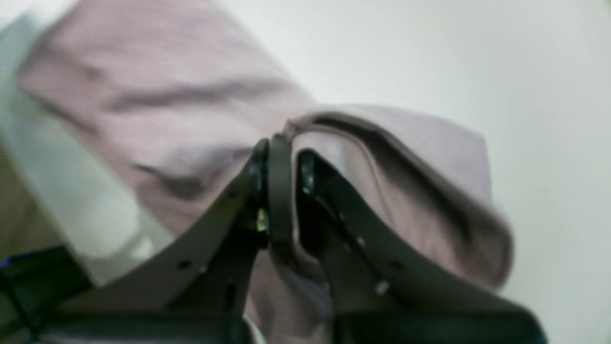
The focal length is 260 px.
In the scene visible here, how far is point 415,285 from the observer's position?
5.3cm

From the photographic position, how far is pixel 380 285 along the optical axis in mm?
54

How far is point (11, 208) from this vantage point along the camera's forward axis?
2.727ft

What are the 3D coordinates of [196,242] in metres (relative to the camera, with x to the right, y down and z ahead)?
(-0.027, 0.017, 0.064)

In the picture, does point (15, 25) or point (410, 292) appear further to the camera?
point (15, 25)

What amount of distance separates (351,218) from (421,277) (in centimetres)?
2.3

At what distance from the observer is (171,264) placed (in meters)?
0.057

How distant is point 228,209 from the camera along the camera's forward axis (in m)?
0.076

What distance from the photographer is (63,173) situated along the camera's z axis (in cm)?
22.3

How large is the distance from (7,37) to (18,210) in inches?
37.58

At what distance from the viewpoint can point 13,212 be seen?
2.731 feet

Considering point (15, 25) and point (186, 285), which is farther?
point (15, 25)

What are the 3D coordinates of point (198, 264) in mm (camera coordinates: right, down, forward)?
(-23, 20, 56)

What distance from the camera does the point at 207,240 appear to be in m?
0.064

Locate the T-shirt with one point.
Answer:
(157, 109)

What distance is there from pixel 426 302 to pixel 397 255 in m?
0.013
